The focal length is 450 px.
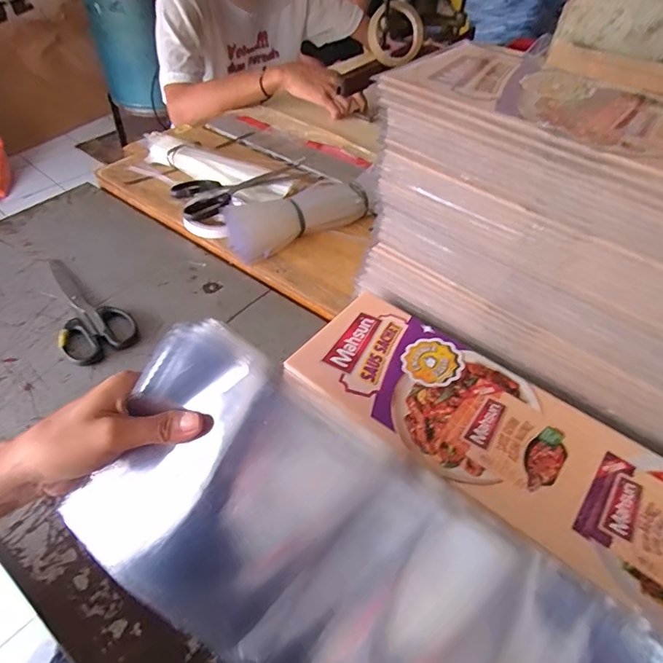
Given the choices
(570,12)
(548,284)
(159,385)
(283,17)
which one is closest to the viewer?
(159,385)

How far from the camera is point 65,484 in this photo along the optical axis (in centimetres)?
28.3

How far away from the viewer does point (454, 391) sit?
391 millimetres

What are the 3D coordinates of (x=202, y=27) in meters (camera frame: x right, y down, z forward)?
(-0.267, -0.628, 0.930)

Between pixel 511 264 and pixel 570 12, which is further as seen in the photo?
pixel 570 12

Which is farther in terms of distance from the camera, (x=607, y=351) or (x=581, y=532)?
(x=607, y=351)

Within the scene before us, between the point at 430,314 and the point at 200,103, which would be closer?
the point at 430,314

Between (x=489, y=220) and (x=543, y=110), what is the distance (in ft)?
0.265

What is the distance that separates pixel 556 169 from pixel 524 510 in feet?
0.778

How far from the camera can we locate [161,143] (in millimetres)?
724

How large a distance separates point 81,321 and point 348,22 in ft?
3.370

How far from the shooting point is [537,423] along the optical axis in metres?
0.369

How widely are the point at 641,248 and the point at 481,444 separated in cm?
17.8

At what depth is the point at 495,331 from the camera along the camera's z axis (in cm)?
41.3

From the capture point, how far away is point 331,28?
1.128m

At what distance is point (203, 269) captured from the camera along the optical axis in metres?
0.572

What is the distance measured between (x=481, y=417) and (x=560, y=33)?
2.021 feet

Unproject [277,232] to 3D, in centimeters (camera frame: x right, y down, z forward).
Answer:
(-6.8, -12.5, 56.9)

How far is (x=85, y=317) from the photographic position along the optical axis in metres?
0.507

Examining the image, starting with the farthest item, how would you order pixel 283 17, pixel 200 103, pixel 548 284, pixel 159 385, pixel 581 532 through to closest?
1. pixel 283 17
2. pixel 200 103
3. pixel 548 284
4. pixel 581 532
5. pixel 159 385

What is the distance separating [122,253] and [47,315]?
0.127 metres

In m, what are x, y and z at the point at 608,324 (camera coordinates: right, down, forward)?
(0.205, -0.005, 0.333)

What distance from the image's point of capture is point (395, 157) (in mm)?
372
